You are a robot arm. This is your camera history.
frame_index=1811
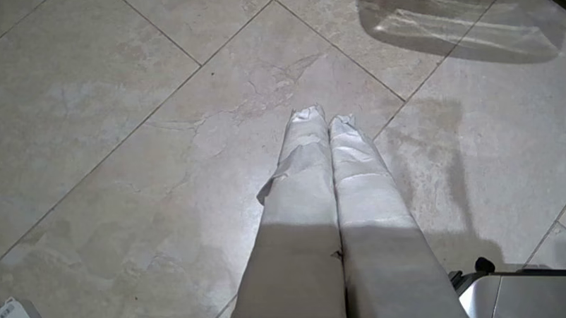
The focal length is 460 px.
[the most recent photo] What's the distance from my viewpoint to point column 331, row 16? 90.5 cm.
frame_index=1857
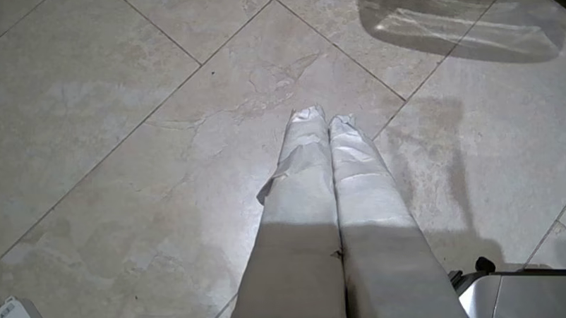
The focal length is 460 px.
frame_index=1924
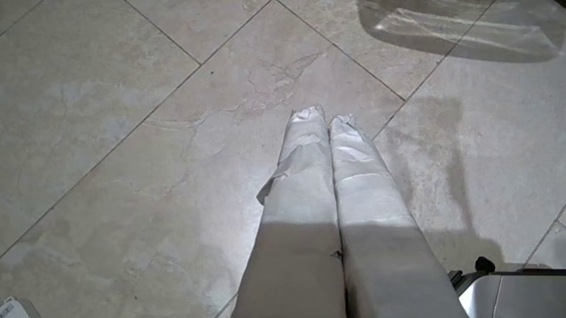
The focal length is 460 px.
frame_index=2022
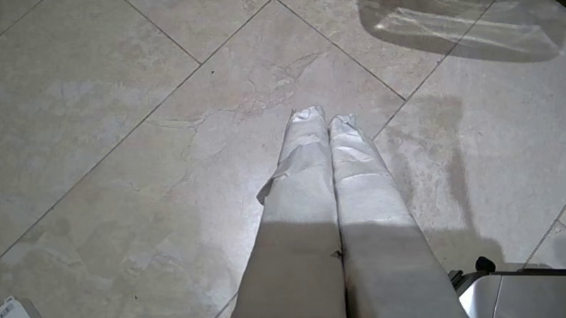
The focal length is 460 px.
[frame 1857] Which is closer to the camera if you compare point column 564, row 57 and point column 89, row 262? Point column 89, row 262.
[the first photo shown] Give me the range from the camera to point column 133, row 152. 81.5 cm.
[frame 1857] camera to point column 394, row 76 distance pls 87.1 cm.
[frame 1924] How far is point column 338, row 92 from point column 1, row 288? 66.9 cm.
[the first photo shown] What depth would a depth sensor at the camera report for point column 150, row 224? 78.2 cm.
